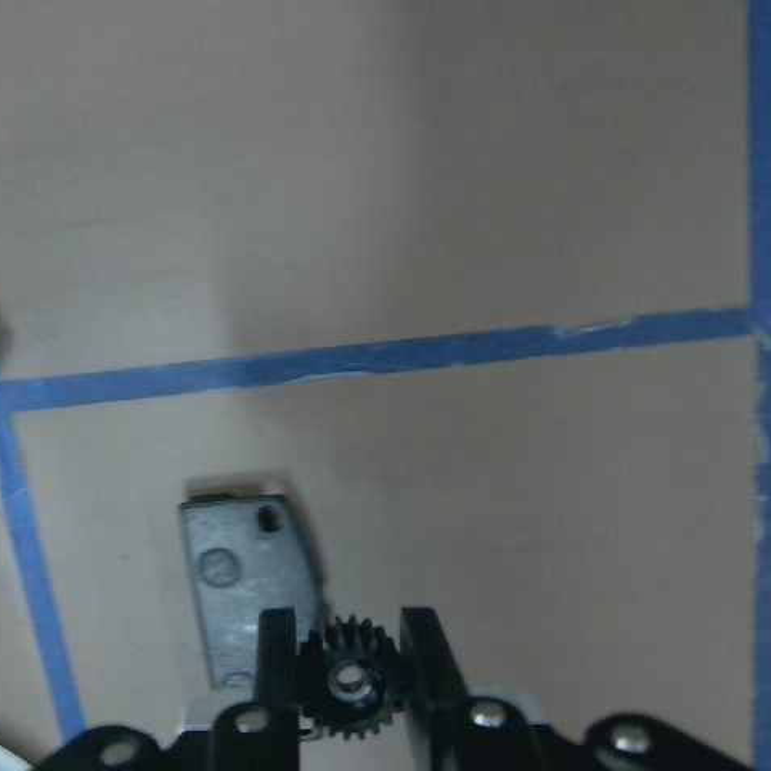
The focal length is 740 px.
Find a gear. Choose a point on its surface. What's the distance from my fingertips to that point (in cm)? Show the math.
Where the fingertips would meet: at (346, 655), depth ≈ 16.0 cm
Gear: at (350, 681), depth ≈ 13.8 cm
Ahead = object depth - fingertip depth = 13.8 - 16.0 = -2.2 cm
Right of the fingertips ≈ -0.1 cm
Down from the fingertips ≈ -0.3 cm
Straight-line distance = √(ahead² + right² + down²) = √((-2.2)² + (-0.1)² + (-0.3)²) = 2.2 cm
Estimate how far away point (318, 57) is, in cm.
20.7
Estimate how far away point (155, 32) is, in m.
0.206
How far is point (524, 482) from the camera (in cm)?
23.6
